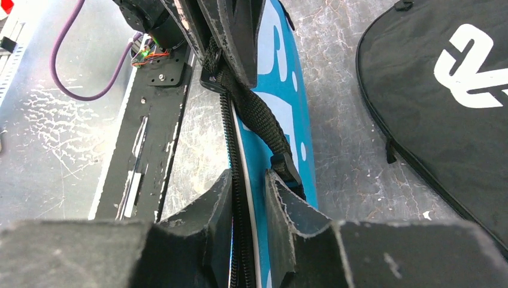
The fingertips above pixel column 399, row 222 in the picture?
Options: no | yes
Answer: yes
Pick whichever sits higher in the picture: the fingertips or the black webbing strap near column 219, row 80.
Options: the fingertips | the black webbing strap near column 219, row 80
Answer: the black webbing strap near column 219, row 80
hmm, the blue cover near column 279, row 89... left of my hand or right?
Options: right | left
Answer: right
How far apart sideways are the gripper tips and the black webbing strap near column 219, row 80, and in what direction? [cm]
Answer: Left by 1.5cm
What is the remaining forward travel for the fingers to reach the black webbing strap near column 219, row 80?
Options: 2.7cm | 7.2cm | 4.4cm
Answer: 2.7cm
